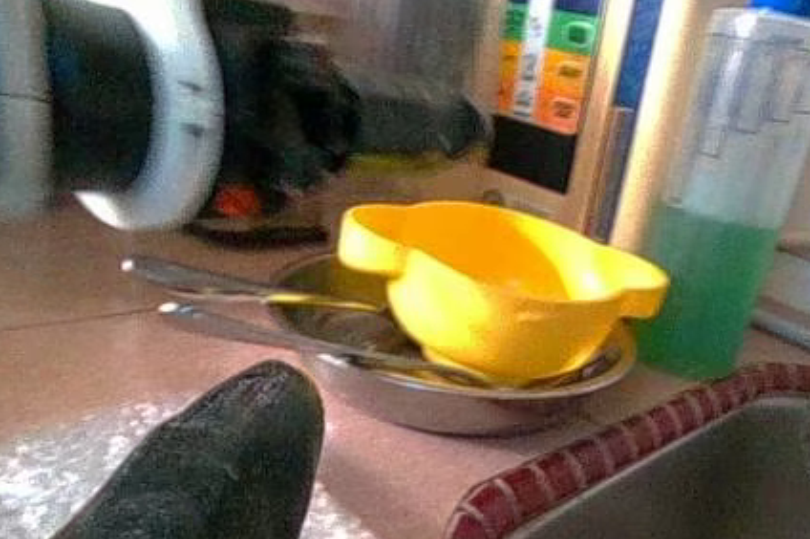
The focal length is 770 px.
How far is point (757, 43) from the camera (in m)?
0.337
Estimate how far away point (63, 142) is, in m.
0.163
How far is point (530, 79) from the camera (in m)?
0.429
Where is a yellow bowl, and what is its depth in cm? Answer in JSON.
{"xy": [509, 295], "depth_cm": 29.6}
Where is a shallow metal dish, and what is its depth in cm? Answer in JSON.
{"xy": [428, 404], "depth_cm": 28.9}
